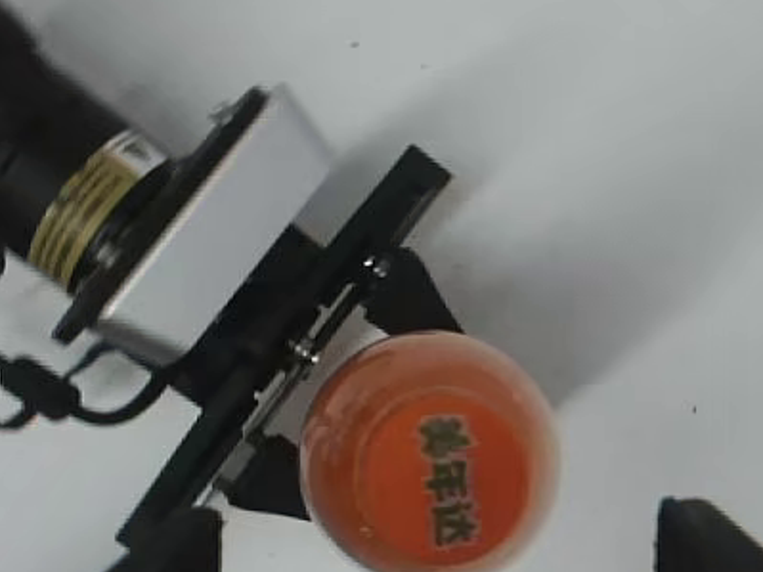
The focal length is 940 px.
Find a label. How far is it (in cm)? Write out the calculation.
Position in the image: (92, 194)
Edge pixels: (41, 268), (141, 138)
Size in pixels = √((141 - 41)² + (268 - 138)²) = 164 px
Real size ≈ 5.1 cm
Distance = focal length × real size / size in pixels = 940 × 5.1 / 164 = 29.2 cm
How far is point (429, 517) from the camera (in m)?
0.150
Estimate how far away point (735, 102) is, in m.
0.402
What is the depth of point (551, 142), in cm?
39.8
